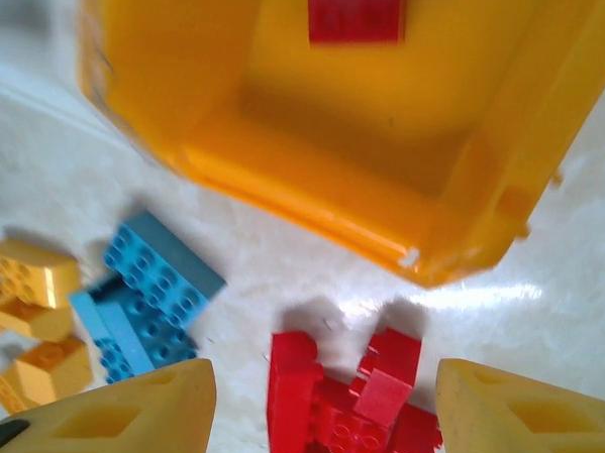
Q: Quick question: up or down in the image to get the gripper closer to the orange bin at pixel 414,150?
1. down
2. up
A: 2. up
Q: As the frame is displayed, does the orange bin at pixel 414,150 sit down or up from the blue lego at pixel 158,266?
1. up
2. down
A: 1. up
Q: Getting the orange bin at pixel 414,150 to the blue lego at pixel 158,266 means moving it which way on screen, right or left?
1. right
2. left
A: 2. left
